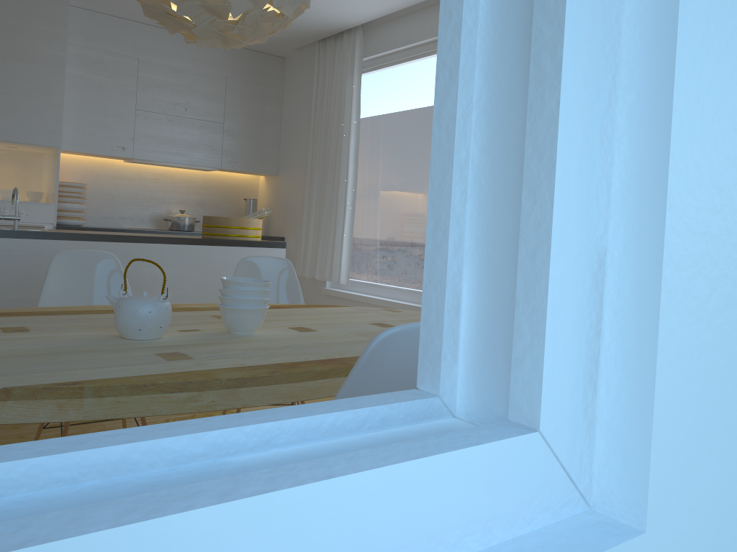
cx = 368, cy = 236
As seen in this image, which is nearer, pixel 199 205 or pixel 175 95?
pixel 175 95

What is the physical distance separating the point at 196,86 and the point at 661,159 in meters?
5.91

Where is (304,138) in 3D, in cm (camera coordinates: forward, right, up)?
(589, -60, 90)

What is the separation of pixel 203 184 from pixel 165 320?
15.4 ft

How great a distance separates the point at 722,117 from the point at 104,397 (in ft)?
4.02

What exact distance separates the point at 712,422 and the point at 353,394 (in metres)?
0.86

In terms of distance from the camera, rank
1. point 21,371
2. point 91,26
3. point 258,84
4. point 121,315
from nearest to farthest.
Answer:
point 21,371
point 121,315
point 91,26
point 258,84

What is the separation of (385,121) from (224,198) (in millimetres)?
2070

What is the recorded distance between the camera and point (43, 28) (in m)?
4.76

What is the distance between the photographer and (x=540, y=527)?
0.18m

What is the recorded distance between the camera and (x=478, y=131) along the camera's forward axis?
0.71 ft

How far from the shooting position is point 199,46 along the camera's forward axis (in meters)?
1.93

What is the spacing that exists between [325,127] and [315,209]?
28.0 inches

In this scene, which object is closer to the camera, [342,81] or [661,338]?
[661,338]

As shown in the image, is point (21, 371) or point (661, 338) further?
point (21, 371)

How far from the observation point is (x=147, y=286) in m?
3.52

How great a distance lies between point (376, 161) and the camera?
16.9ft

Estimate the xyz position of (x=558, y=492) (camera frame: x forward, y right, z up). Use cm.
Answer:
(19, 6, -8)

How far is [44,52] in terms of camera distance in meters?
4.78

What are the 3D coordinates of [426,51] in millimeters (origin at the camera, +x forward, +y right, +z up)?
(4694, 427, 1361)

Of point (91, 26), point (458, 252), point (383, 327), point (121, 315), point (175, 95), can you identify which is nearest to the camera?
point (458, 252)

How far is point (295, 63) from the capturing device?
20.0 ft

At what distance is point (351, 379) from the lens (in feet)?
3.35
